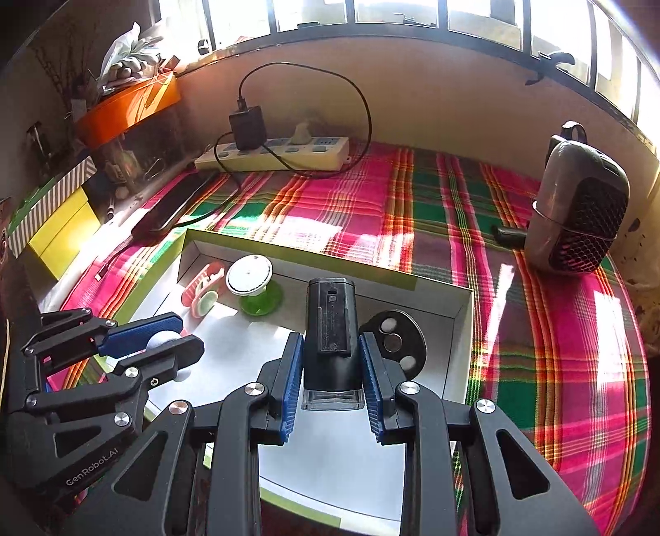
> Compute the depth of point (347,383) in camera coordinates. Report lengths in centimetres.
10.0 centimetres
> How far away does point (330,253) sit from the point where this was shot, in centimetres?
21.7 centimetres
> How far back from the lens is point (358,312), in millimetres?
177 millimetres
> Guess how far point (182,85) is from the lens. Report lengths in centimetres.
36.2 centimetres
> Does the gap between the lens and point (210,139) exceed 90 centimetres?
No
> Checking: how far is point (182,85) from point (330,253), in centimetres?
52.4 centimetres
